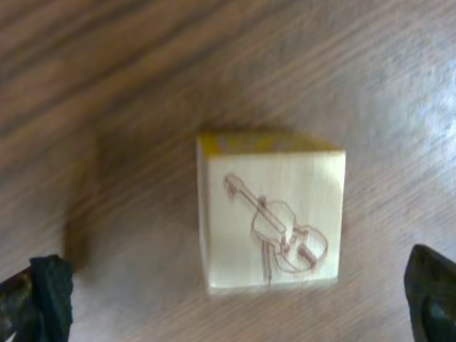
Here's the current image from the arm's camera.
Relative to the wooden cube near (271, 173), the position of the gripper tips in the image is lower.
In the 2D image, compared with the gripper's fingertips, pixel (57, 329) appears lower.
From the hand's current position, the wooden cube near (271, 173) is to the right.
